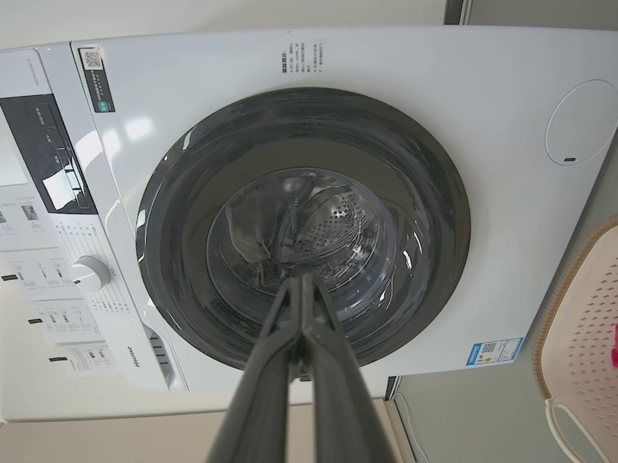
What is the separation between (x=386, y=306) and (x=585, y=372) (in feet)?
0.93

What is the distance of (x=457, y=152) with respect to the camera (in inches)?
16.92

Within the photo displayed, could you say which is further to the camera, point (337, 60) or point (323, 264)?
point (323, 264)

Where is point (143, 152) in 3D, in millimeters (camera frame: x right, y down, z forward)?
(-202, -96, 379)

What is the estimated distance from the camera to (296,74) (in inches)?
14.46

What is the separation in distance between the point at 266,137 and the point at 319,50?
0.378 ft

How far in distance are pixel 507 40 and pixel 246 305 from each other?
1.701 feet

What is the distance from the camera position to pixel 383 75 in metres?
0.38

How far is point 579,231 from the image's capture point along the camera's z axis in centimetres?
51.7

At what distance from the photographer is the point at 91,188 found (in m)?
0.39

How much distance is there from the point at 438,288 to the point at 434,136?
10.03 inches

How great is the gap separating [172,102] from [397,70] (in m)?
0.27

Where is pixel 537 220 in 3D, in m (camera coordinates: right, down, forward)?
(0.354, -0.017, 0.498)

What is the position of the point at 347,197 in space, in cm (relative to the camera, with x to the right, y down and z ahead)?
(6.0, -5.2, 50.1)

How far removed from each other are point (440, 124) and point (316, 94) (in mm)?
167

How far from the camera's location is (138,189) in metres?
0.39

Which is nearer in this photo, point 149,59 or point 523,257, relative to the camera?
point 149,59

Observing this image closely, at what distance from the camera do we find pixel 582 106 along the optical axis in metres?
0.41

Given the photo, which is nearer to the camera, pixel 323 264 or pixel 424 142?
pixel 424 142

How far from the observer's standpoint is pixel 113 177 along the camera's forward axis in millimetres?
385

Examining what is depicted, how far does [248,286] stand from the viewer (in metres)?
0.56
